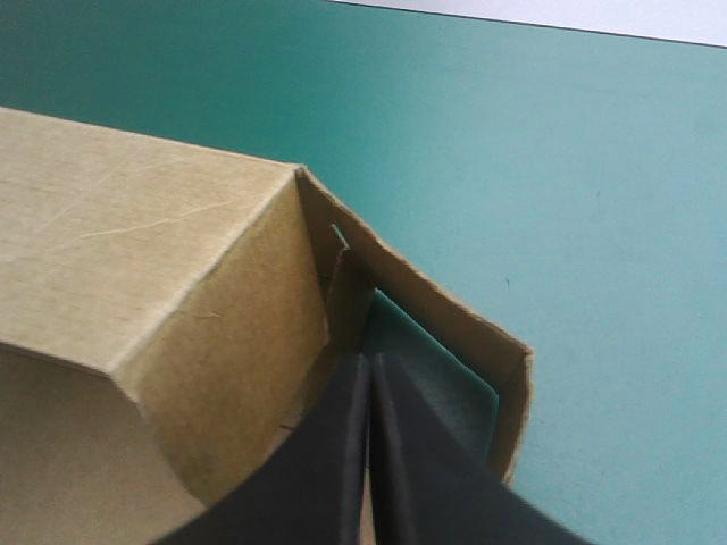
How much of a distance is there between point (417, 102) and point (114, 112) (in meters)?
0.247

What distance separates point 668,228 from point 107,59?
1.506ft

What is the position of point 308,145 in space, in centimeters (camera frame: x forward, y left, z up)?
(42.9, 4.1, 7.7)

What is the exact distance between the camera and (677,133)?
39.5 centimetres

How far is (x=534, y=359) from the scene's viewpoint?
13.51 inches

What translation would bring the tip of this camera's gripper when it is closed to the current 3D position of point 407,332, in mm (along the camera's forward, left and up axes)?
(244, -28, -24)

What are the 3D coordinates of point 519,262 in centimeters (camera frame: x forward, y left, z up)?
(37.4, -10.5, -1.1)

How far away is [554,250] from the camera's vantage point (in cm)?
37.5

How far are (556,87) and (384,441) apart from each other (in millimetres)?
391

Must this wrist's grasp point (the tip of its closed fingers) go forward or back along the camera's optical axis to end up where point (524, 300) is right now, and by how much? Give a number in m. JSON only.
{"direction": "forward", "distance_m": 0.242}

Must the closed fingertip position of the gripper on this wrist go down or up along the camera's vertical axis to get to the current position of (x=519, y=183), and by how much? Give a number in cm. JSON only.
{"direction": "up", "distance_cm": 7.6}

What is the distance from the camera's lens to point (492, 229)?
38.6 cm

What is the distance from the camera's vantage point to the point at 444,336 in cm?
34.7

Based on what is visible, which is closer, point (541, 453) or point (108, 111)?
point (541, 453)

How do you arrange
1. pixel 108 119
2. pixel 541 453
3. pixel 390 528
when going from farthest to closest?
1. pixel 108 119
2. pixel 541 453
3. pixel 390 528

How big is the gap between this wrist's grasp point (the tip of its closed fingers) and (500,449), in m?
0.241

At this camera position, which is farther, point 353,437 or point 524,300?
point 524,300

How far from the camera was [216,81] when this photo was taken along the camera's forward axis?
463 millimetres

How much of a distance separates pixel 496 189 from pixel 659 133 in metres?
0.119

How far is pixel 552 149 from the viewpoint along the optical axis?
40.2 centimetres

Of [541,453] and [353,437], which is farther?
[541,453]

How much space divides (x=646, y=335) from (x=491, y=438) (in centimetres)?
11.5

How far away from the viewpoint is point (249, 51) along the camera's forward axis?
1.543 feet

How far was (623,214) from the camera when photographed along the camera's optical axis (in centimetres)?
37.8

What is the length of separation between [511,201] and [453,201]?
0.040 metres

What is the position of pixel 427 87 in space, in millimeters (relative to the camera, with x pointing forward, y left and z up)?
(435, -50, 122)

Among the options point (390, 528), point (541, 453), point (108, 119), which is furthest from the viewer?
point (108, 119)
